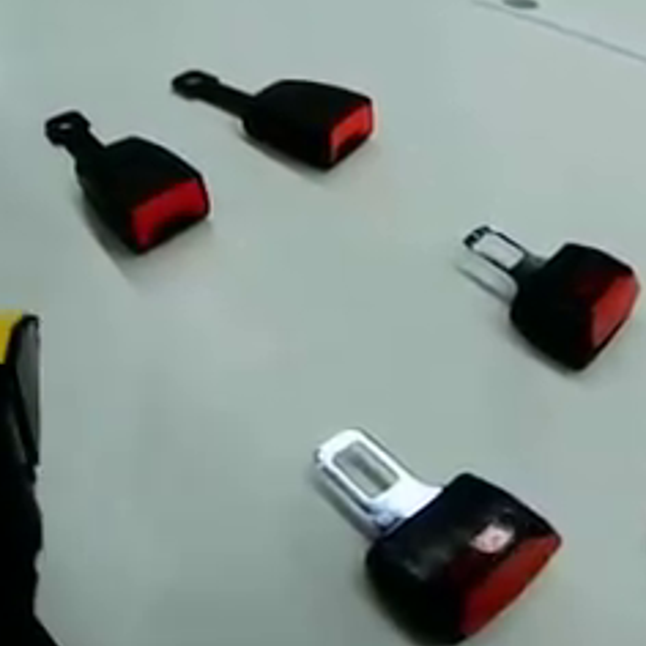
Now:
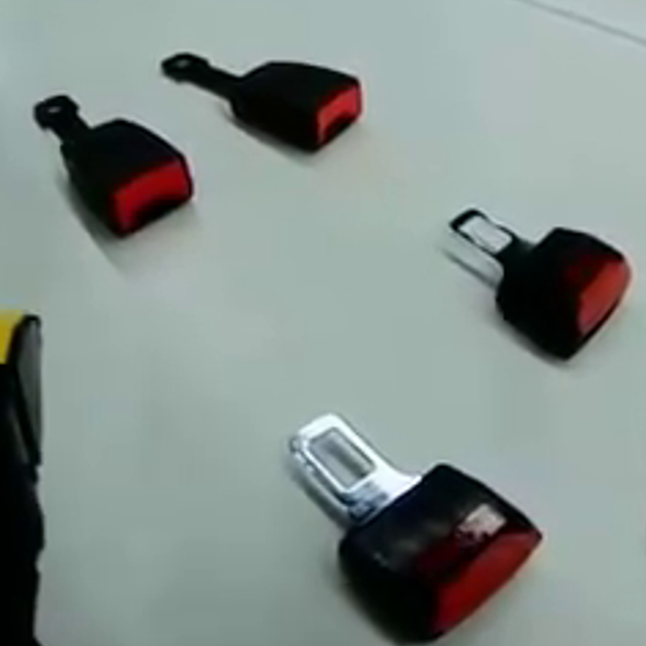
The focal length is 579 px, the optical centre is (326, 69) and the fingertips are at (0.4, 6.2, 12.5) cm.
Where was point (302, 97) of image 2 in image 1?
[315, 115]
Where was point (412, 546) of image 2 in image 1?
[441, 553]
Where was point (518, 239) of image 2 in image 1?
[530, 255]
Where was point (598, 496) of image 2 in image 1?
[606, 503]
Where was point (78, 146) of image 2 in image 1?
[92, 163]
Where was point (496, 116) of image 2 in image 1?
[503, 132]
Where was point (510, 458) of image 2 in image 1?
[524, 466]
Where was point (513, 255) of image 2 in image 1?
[525, 271]
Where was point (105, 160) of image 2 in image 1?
[121, 177]
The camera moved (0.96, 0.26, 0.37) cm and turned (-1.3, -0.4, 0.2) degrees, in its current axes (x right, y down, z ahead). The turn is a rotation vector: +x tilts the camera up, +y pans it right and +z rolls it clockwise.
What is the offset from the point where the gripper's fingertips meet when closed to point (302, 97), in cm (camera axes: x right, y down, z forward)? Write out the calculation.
In image 1: (315, 115)
Lens distortion: small
Corrected for the turn = (315, 115) rotated by (1.3, 0.4, -0.2) degrees = (319, 102)
Disparity in x = 319 - 302 = 17 px
Pixels from centre = 319 - 326 = -7 px
Depth = (focal length * move right - pixels from centre * move ahead) / disparity = (579 * 0.96 - (-7) * 0.37) / 17 = (555.84 - (-2.59)) / 17 = 558.43 / 17 = 32.8 cm
Right of the camera = (x - centre x) * depth / focal length = (302 - 326) * 32.8 / 579 = -1.4 cm
Down from the camera = (y - centre y) * depth / focal length = (97 - 69) * 32.8 / 579 = 1.6 cm
From the fingertips = (right, down, depth) - fingertips = (-1.4, 1.6, 32.8) - (0.4, 6.2, 12.5) = (-1.8, -4.6, 20.3) cm
Is that point where the fingertips would close? no
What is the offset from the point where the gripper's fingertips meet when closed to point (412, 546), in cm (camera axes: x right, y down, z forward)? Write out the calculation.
In image 1: (441, 553)
Lens distortion: too large to triangulate
Depth by eye ≈ 11.8 cm
Right of the camera ≈ 2.4 cm
Down from the camera ≈ 13.2 cm
From the fingertips = (right, down, depth) - fingertips = (2.4, 13.2, 11.8) - (0.4, 6.2, 12.5) = (2.0, 7.0, -0.7) cm
Is that point where the fingertips would close? no
